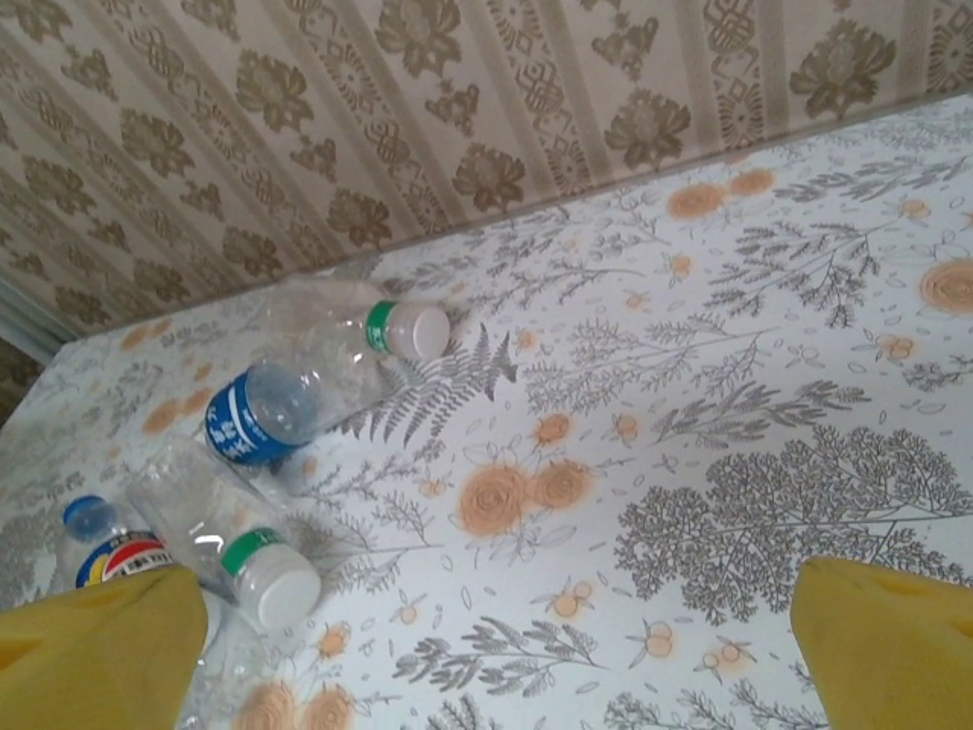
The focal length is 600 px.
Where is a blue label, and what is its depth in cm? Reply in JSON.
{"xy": [234, 434], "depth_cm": 40.6}
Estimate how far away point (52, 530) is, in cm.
50.6
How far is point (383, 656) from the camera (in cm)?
31.5
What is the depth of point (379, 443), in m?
0.41
